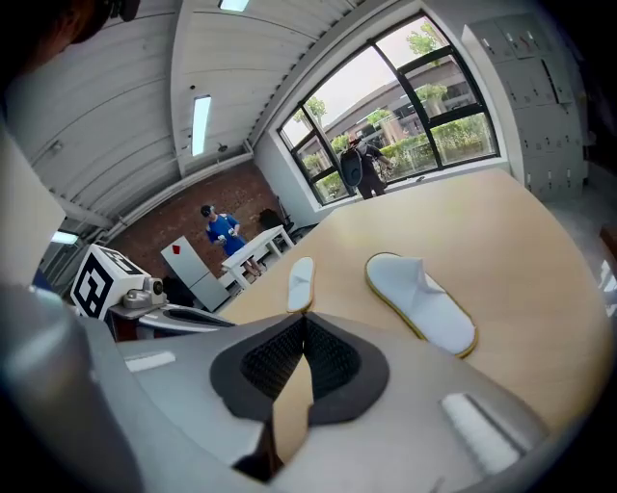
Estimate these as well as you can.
**Question:** The point at x=204, y=197 and the point at x=294, y=215: which is further from the camera? Reply in plain English.
**Answer:** The point at x=294, y=215 is deeper.

**Question:** Which is farther out, the point at x=263, y=316 or the point at x=287, y=187? Reply in plain English.
**Answer:** Probably the point at x=287, y=187.

**Question:** So how far away from us is the point at x=303, y=266 in this picture, in meters? Reply in plain English.
**Answer:** The depth is 0.50 m.

**Question:** Find the real distance, not the image one, between the point at x=294, y=215 and the point at x=287, y=187. (in meters) Reply in plain English.
**Answer:** Somewhere around 0.78 m.

**Question:** How far would I have to move to get from the point at x=303, y=266 to the point at x=204, y=197 in a straight line, in meters? Reply in plain English.
**Answer:** Close to 3.45 m.

**Question:** Straight-line distance, the point at x=259, y=269 to the point at x=201, y=246, in meters? Reply in plain English.
**Answer:** approx 1.51 m

